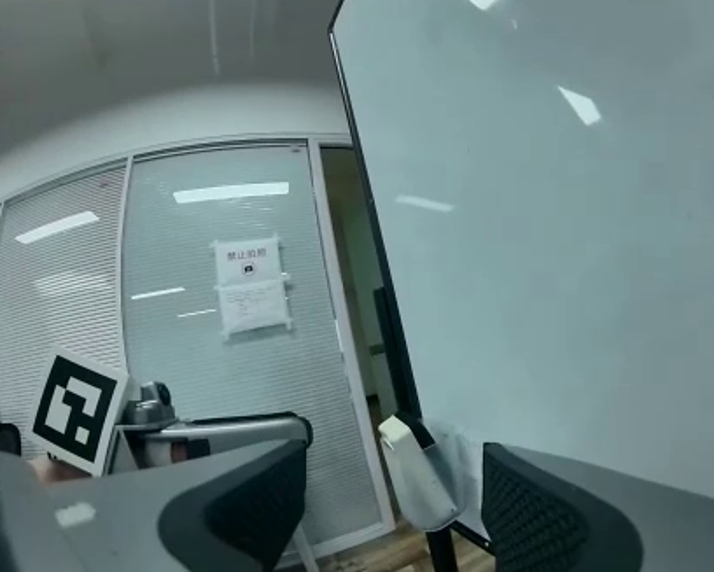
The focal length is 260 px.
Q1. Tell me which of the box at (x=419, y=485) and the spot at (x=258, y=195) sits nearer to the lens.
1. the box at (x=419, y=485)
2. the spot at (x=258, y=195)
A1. 1.

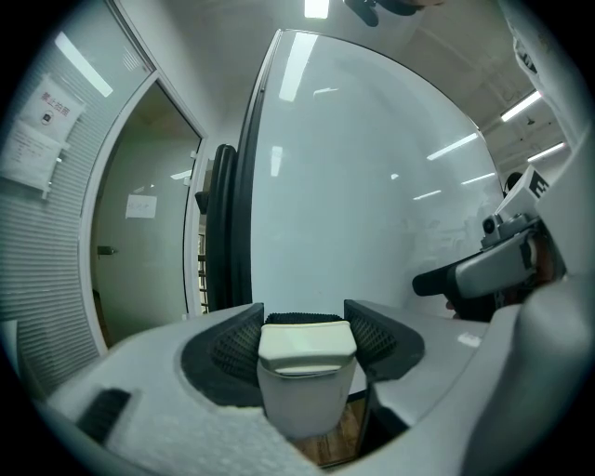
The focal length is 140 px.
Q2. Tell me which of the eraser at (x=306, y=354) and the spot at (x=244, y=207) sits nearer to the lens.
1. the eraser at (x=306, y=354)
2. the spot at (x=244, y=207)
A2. 1.

